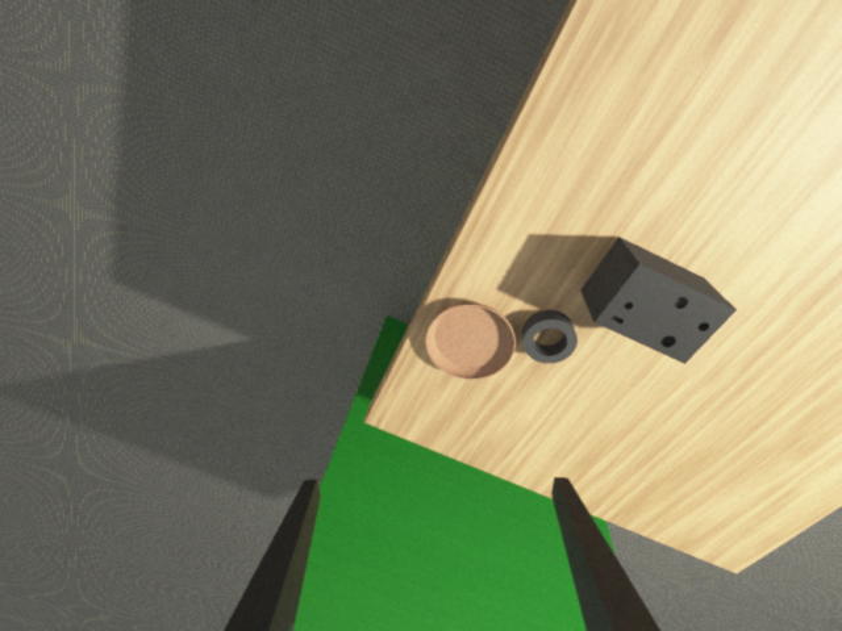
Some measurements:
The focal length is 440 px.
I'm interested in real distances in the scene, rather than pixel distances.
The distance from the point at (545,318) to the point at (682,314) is 11.1 cm.
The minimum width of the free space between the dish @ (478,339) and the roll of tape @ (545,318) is 0.7 cm.
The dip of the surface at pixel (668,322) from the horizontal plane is 0°.
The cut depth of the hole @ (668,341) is 0.6 cm.
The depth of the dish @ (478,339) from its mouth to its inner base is 1.1 cm.
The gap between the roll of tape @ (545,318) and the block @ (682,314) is 2.8 cm.
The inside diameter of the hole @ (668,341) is 1.1 cm.
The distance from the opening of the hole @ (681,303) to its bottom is 0.4 cm.
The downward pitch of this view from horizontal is 59°.
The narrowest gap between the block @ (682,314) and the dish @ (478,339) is 7.1 cm.
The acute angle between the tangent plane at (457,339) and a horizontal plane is 0°.
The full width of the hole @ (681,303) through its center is 1.0 cm.
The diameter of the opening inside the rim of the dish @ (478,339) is 8.6 cm.
